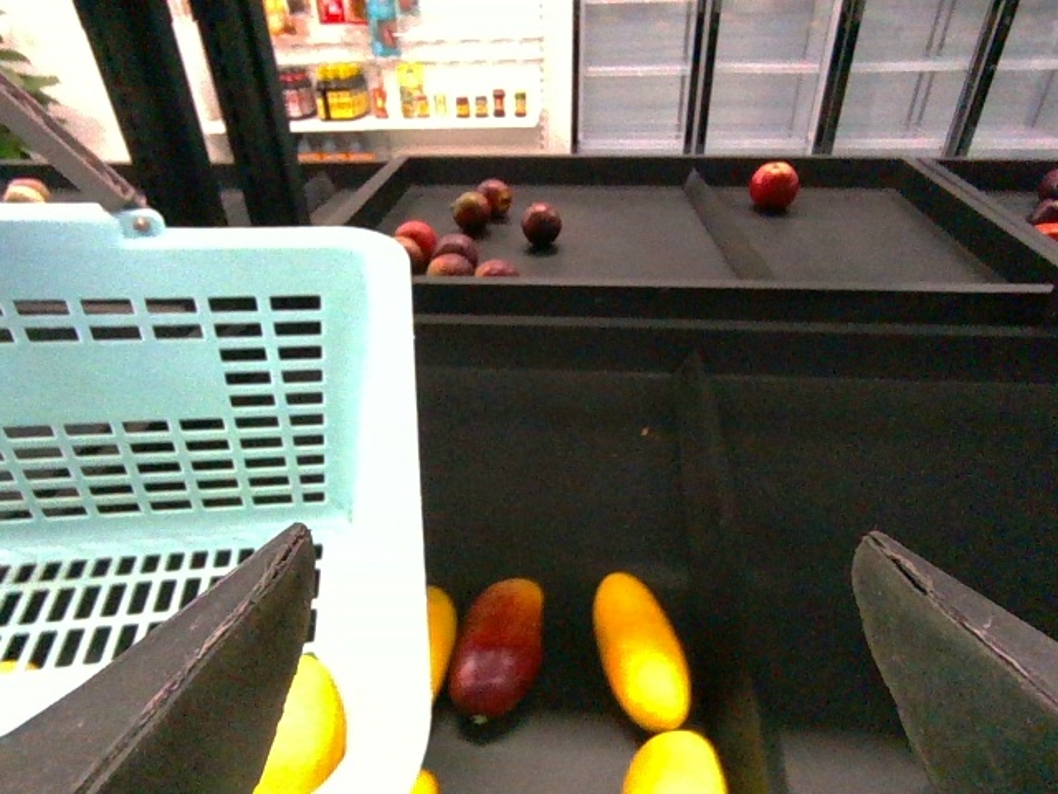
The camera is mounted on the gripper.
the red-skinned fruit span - 10cm
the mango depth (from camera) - 48cm
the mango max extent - 13cm
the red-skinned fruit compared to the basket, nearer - The basket
